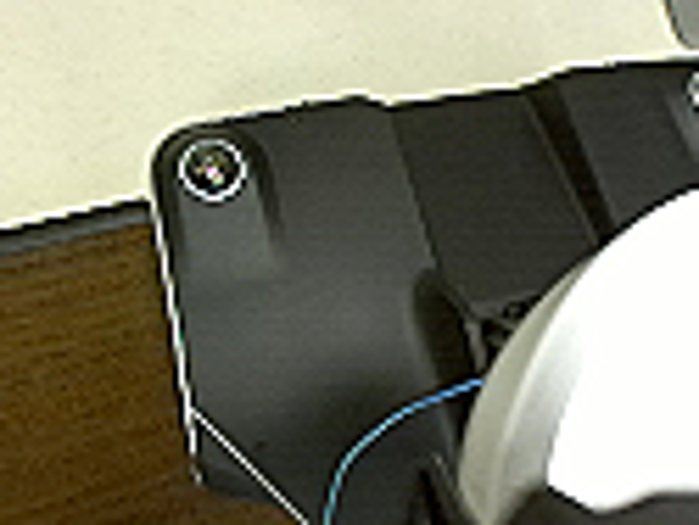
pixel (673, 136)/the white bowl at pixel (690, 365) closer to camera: white bowl at pixel (690, 365)
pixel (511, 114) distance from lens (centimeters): 55.5
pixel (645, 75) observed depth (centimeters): 54.4
